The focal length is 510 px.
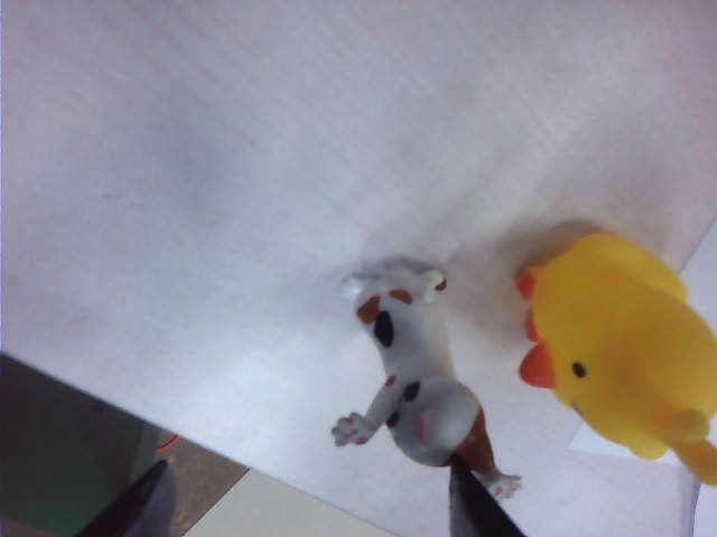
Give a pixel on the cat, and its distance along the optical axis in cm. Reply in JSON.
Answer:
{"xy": [416, 380], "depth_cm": 10.6}

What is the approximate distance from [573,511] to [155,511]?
16.2 cm

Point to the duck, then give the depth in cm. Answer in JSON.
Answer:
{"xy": [626, 347], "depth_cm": 10.7}

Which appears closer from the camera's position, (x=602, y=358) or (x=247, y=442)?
(x=602, y=358)

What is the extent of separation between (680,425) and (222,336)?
107mm

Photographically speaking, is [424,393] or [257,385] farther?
[257,385]

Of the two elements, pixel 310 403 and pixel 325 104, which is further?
pixel 310 403

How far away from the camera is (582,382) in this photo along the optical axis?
114 millimetres

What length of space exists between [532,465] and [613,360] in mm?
82

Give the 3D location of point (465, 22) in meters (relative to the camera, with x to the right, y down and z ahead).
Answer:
(0.021, -0.051, 0.106)

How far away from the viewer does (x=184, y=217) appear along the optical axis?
0.397 feet

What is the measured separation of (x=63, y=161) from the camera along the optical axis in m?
0.112

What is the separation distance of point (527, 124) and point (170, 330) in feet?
0.339

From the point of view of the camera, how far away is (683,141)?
0.123 metres

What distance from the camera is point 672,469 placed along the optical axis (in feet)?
0.596

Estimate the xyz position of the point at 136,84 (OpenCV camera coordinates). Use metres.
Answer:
(-0.047, -0.038, 0.106)

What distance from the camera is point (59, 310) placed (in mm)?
130

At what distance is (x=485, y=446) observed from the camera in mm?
101

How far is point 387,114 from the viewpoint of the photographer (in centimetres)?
11.3
